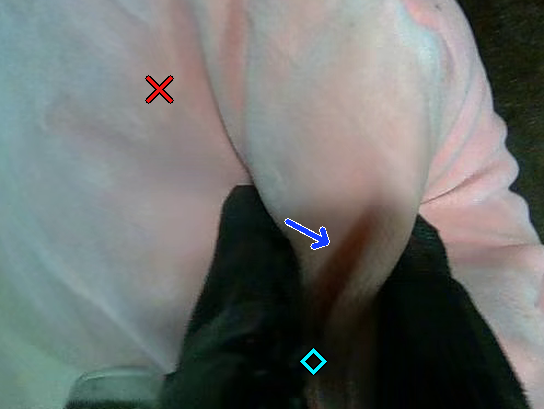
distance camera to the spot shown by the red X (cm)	9.4
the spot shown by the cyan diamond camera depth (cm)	6.8
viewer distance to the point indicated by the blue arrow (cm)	6.3
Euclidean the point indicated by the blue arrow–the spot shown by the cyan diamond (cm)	1.9
